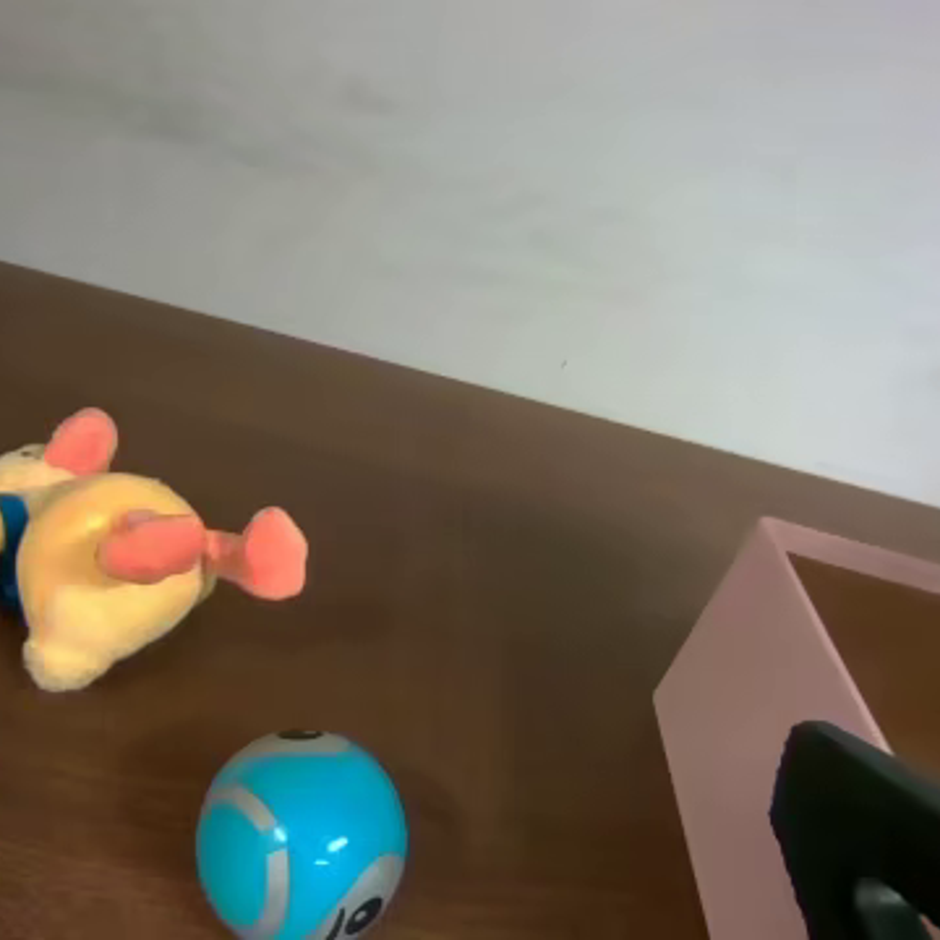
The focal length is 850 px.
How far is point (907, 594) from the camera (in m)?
0.331
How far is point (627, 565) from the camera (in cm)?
46.8
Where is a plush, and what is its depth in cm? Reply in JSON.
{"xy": [92, 547], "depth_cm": 27.7}
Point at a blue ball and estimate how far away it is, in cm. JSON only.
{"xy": [301, 818], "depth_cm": 21.6}
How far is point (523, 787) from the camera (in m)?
0.316
